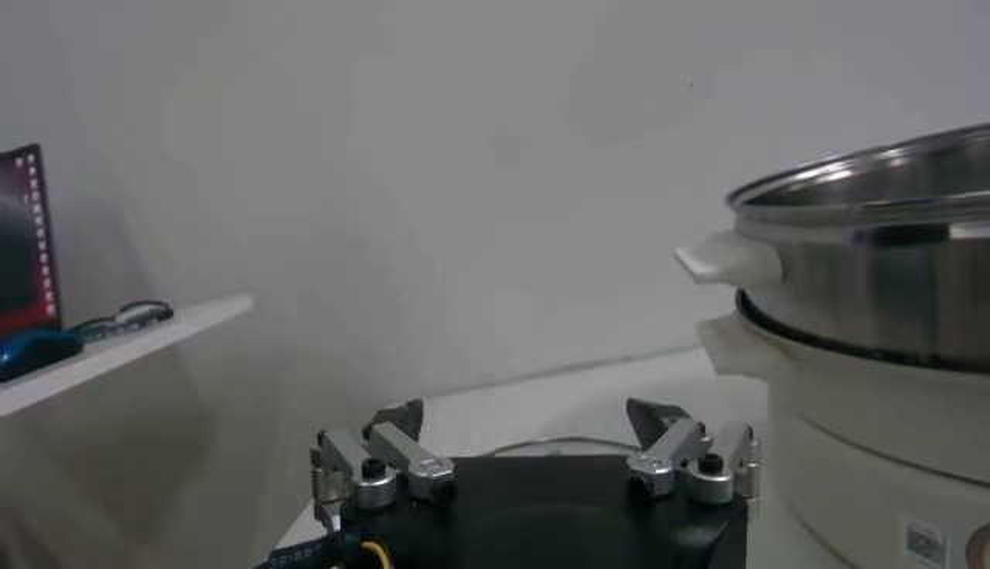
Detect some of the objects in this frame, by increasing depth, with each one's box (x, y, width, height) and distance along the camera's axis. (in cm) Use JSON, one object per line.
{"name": "stainless steel steamer basket", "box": [678, 125, 312, 246], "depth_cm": 21.8}
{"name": "white electric steamer pot", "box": [676, 127, 314, 442], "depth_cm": 23.2}
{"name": "blue computer mouse", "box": [0, 329, 84, 53], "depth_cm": 42.0}
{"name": "computer monitor", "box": [0, 144, 62, 196], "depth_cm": 65.3}

